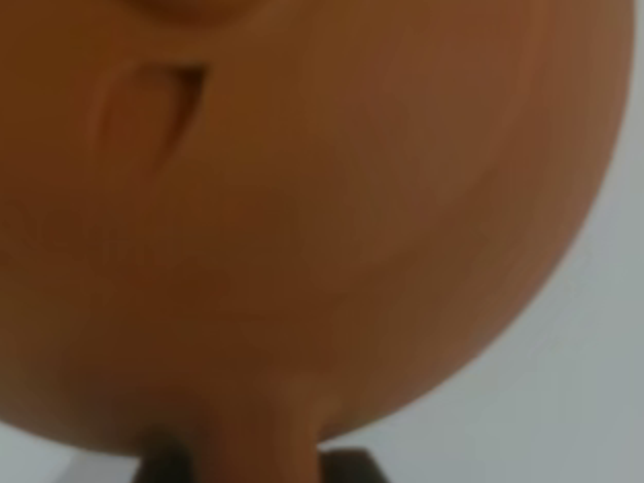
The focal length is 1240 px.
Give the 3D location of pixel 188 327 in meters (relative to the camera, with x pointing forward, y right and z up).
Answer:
(0.115, -0.012, -0.008)

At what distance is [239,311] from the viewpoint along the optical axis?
11.6 cm

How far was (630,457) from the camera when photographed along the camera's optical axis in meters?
0.437

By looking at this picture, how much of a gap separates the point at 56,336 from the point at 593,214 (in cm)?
37.5

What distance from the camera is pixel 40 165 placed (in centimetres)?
11.4

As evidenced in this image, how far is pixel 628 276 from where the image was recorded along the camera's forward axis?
0.460 m

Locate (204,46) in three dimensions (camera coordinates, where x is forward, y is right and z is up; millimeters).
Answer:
(118, -11, 19)

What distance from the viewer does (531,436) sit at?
0.443 meters

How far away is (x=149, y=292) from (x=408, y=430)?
34.3cm

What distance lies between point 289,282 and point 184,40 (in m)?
0.025

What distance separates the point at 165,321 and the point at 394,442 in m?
0.342

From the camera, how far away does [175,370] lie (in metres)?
0.114

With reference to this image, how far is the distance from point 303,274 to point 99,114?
2.5 cm

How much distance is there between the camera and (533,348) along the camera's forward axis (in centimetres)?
45.4

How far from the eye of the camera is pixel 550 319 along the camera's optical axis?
0.457 m

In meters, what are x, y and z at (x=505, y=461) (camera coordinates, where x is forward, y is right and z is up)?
(0.441, 0.062, -0.076)

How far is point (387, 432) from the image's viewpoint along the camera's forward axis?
17.71 inches

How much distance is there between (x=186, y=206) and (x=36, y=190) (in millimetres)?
14
